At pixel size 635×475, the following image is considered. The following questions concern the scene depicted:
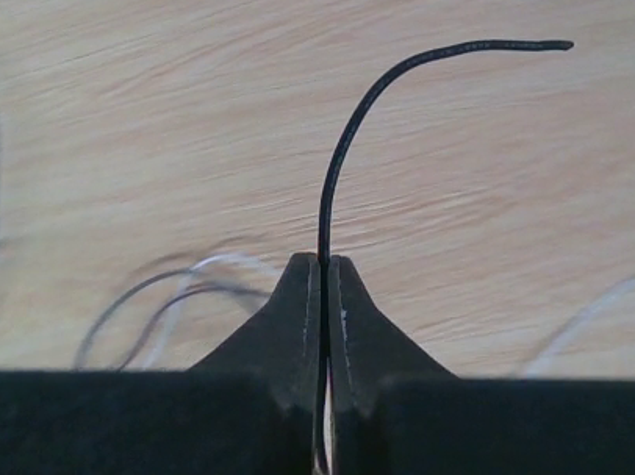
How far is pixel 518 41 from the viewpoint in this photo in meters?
0.33

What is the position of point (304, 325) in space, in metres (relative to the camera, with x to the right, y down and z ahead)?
(-0.002, 0.014, 0.098)

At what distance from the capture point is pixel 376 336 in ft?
0.31

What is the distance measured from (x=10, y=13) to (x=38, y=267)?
16.0 centimetres

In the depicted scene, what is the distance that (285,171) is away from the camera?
339 millimetres

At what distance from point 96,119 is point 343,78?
5.70 inches

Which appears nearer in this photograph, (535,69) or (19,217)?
(535,69)

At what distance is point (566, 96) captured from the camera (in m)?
0.33

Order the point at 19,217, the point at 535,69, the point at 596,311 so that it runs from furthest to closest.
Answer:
the point at 19,217, the point at 535,69, the point at 596,311

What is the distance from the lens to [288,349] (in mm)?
88

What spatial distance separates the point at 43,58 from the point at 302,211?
7.27 inches

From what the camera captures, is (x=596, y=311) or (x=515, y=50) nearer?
(x=596, y=311)

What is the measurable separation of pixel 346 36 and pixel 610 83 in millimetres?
150

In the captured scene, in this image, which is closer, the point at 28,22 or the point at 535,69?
the point at 535,69

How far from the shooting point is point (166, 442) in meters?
0.03

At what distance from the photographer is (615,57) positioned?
1.073 ft

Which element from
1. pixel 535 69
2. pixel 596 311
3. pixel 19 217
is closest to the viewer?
pixel 596 311

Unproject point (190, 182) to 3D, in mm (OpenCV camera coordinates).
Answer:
(-71, -31, 344)

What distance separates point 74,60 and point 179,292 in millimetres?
155

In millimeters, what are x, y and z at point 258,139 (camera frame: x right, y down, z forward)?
(-33, -55, 343)

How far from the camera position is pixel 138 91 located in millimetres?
356

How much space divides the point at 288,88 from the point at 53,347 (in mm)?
191

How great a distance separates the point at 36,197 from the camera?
0.35 metres
